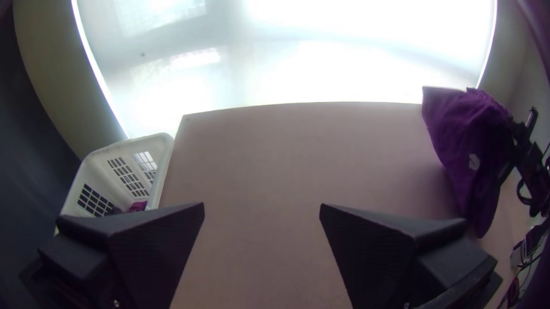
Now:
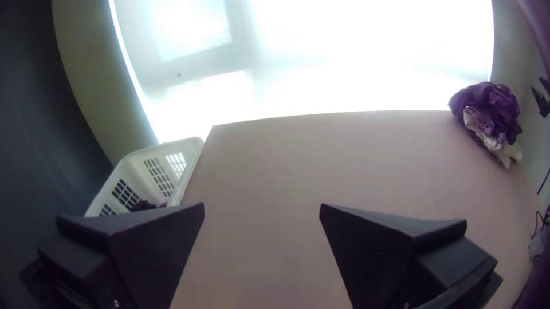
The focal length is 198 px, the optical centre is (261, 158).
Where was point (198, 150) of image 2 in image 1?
[168, 152]
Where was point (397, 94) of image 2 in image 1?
[391, 82]
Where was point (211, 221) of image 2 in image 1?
[196, 252]
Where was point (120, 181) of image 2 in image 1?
[85, 187]
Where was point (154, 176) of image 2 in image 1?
[122, 177]
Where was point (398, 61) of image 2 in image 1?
[397, 48]
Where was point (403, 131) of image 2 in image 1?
[402, 129]
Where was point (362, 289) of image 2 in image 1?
on the gripper
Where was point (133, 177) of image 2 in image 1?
[99, 179]
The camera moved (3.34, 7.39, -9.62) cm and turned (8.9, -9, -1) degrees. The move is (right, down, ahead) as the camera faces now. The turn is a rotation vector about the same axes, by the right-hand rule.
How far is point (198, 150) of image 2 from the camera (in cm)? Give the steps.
Match in image 1: (168, 152)
Lens distortion: too large to triangulate
Depth ≈ 54.2 cm
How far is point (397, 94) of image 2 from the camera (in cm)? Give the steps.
Match in image 1: (391, 82)
Lens distortion: too large to triangulate
Depth ≈ 66.0 cm
